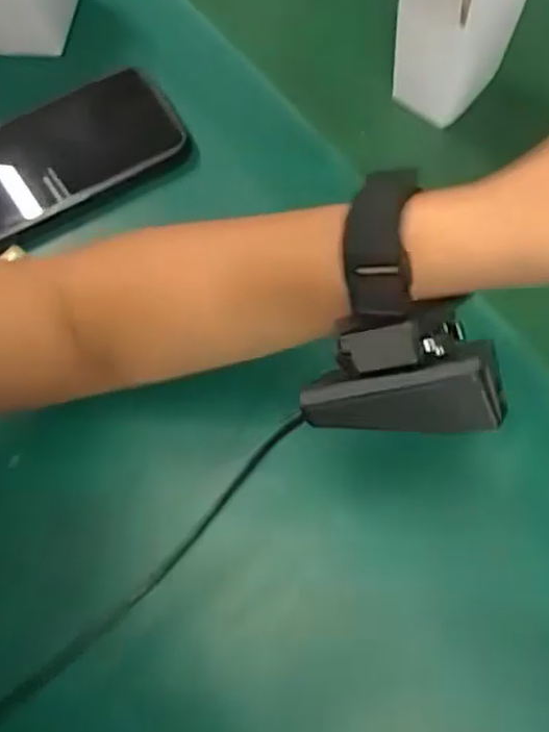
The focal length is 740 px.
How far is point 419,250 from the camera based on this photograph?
0.818ft

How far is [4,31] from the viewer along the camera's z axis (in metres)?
0.46

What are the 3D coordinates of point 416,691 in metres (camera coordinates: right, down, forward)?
(0.065, 0.138, 0.363)

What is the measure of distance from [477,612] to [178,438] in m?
0.16

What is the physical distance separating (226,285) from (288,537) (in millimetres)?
142

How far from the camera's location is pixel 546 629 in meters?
0.36

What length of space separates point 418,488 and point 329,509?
45 millimetres

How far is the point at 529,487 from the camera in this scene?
1.208 feet

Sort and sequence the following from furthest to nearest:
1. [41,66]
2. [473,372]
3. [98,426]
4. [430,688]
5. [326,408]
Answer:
[41,66] > [98,426] > [430,688] > [326,408] > [473,372]

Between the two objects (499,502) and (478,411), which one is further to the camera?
(499,502)

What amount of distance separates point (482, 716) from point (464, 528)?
2.94 inches

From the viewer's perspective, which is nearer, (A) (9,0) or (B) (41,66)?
(A) (9,0)

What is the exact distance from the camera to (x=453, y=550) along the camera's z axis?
37.6 centimetres

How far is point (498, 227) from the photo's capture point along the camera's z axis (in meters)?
0.23

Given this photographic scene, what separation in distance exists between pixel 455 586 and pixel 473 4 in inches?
11.68

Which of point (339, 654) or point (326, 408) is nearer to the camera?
point (326, 408)

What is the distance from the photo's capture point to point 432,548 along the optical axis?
379 millimetres

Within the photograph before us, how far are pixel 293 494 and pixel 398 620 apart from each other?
0.07 m

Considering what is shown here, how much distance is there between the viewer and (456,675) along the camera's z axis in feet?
1.19

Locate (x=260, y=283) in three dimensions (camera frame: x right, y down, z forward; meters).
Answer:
(-0.005, -0.035, 0.302)

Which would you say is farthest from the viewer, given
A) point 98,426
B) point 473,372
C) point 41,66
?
point 41,66

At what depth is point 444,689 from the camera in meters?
0.36

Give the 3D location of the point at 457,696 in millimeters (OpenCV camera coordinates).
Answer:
(83, 139, 358)
